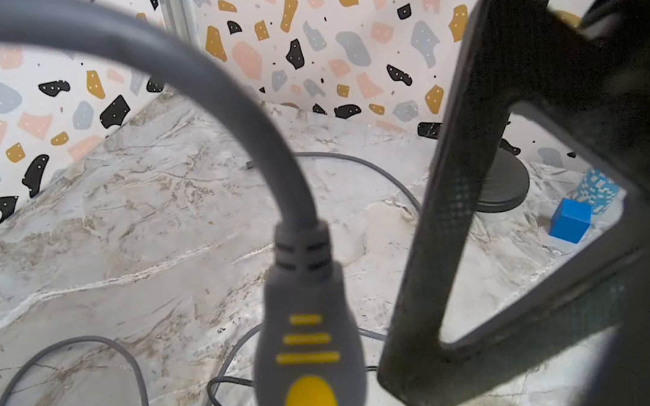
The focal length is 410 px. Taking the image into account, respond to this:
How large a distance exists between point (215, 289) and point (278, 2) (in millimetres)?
429

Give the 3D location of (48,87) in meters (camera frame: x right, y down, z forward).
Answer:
(-0.354, -0.136, 0.526)

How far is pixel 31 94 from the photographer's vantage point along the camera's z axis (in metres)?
0.509

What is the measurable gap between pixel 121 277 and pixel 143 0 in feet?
1.387

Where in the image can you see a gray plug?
(310,361)

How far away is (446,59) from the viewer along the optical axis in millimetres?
604

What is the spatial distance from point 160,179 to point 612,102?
1.737ft

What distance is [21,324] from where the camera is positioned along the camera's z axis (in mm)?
378

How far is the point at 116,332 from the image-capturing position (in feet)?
1.224

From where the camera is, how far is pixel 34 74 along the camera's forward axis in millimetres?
510

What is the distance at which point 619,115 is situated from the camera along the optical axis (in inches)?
2.97

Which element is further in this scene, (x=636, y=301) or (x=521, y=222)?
(x=521, y=222)

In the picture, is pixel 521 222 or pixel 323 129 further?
pixel 323 129

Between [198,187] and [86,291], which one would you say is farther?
[198,187]

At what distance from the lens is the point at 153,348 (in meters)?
0.363

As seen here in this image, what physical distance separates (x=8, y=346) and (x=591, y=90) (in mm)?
469

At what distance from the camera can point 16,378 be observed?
337 millimetres

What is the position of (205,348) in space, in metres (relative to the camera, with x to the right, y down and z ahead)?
(-0.112, 0.127, 0.364)
